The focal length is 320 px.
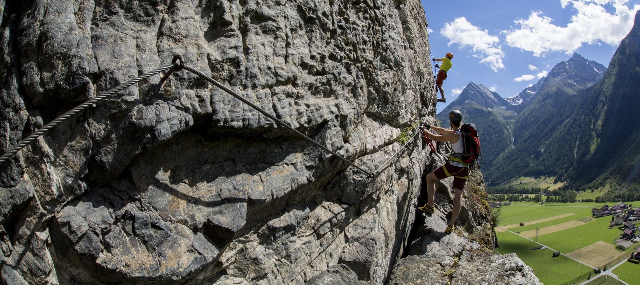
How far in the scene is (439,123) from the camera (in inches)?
741

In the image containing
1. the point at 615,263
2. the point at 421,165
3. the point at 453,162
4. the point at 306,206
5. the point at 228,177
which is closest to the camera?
the point at 228,177

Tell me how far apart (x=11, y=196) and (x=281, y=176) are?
376 centimetres

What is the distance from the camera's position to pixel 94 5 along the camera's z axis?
438 centimetres

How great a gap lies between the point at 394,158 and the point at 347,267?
3856mm

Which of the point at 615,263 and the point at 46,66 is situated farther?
the point at 615,263

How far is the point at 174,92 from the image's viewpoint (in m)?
4.67

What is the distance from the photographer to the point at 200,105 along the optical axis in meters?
4.85

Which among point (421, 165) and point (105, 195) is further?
point (421, 165)

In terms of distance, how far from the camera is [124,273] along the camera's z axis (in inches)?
167

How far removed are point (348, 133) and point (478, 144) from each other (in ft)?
13.3

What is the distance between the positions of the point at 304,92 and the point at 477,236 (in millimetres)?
9861

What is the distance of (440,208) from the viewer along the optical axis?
39.4 ft

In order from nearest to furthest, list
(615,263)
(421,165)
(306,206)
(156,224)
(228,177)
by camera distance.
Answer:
(156,224) < (228,177) < (306,206) < (421,165) < (615,263)

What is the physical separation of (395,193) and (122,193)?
291 inches

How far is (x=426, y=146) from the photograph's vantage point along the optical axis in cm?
1299

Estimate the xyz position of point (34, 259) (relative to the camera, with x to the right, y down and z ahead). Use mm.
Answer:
(-3474, 1420, 3840)

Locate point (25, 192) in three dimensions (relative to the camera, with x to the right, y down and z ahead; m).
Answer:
(-3.42, 0.58, 3.66)

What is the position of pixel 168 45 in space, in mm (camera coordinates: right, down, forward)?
(-2275, -1448, 4738)

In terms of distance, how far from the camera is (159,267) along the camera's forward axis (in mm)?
4512

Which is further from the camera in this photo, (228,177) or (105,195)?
(228,177)

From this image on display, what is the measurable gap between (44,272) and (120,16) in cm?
349

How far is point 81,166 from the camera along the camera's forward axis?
405cm
